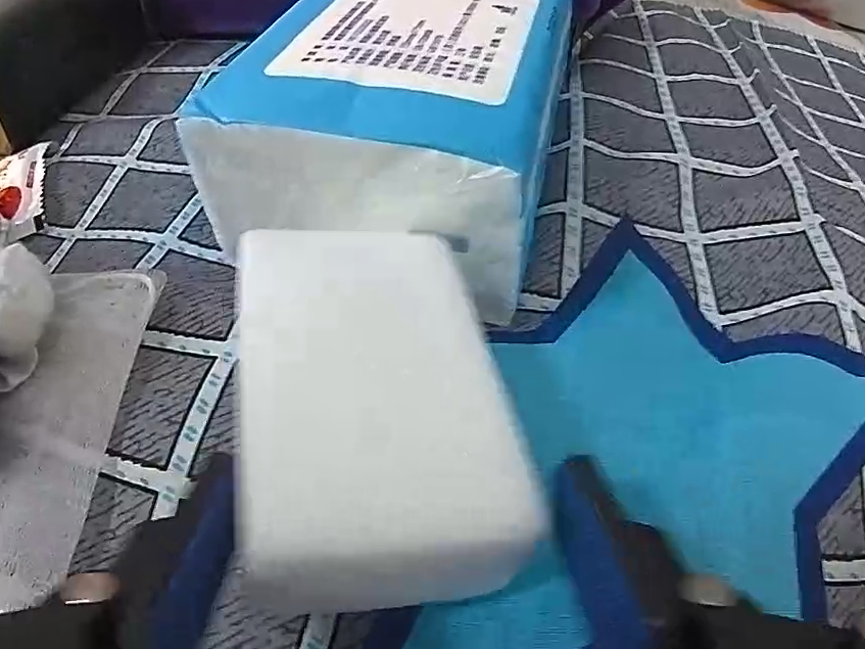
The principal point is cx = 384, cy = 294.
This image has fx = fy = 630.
1. Compute the position of the blue tissue pack relative to the camera in centimeters. Axis convention: x right, y down, z forward.
(-0.1, -4.9, 14.4)
